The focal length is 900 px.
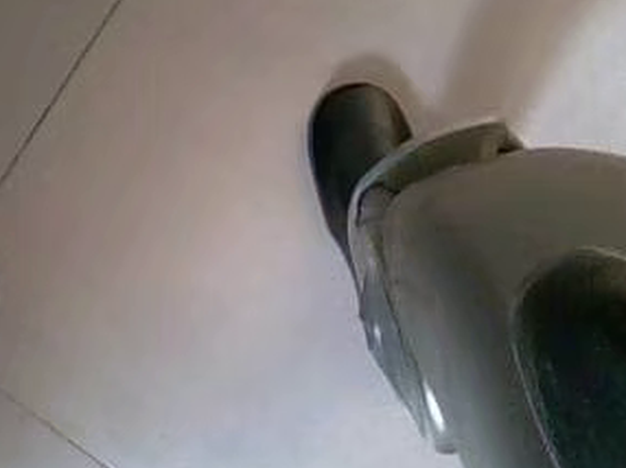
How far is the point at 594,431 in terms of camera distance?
0.299 ft

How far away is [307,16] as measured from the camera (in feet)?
1.90

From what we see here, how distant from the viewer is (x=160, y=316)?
615mm

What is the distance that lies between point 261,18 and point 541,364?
503mm

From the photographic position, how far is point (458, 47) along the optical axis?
0.59 meters

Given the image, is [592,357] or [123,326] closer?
[592,357]

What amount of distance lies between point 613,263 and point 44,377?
0.58m

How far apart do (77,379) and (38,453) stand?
0.221 ft

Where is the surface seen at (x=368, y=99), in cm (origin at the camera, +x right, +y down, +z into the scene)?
(3.4, -8.7, 58.0)

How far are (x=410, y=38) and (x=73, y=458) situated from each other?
1.244 feet

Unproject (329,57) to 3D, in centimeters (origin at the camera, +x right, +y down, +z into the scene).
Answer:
(0.9, -11.5, 58.5)

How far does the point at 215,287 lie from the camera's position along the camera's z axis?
2.011 feet

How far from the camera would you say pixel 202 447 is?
25.14 inches

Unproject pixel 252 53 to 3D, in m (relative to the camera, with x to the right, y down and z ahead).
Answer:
(-0.040, -0.118, 0.581)

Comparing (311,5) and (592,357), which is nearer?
(592,357)

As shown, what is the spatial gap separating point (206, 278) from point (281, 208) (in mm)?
71

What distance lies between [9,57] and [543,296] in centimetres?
53.7

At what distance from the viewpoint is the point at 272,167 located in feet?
1.96

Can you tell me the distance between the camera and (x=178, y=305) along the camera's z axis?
0.61m

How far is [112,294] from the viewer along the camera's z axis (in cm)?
61.1
